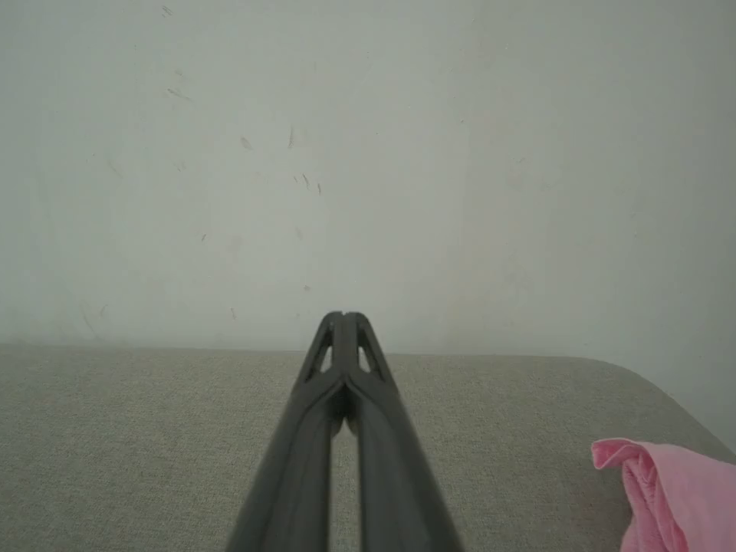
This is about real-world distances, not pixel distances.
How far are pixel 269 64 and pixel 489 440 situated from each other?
48.8cm

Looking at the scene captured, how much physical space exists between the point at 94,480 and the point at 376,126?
47.0cm

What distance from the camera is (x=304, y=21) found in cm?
44.5

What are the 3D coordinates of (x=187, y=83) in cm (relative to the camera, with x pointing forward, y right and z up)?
(47.4, -23.5, 25.1)

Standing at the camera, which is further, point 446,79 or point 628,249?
point 628,249

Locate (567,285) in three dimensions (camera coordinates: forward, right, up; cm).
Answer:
(57.5, 29.5, -1.4)

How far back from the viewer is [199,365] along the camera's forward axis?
452 millimetres

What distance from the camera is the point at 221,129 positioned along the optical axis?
0.496 meters

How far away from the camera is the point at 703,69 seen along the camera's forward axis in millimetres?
460

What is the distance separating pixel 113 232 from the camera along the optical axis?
1.830 feet

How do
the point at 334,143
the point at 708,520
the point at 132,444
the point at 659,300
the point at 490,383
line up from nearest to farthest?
the point at 708,520, the point at 132,444, the point at 490,383, the point at 334,143, the point at 659,300

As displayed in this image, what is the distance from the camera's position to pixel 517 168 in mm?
510

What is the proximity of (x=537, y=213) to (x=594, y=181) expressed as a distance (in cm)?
8.1

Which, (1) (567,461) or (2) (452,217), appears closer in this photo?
(1) (567,461)

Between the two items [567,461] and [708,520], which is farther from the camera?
[567,461]

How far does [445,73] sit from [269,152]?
24.7 centimetres

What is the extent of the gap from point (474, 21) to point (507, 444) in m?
0.460

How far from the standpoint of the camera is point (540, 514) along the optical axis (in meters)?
0.274

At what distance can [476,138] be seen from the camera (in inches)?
19.50

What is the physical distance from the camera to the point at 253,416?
35.5 cm

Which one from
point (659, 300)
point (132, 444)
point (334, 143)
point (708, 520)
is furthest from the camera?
point (659, 300)

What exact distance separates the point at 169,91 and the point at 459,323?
0.529m

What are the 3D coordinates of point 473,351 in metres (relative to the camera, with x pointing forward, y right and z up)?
(0.621, 0.169, -0.122)
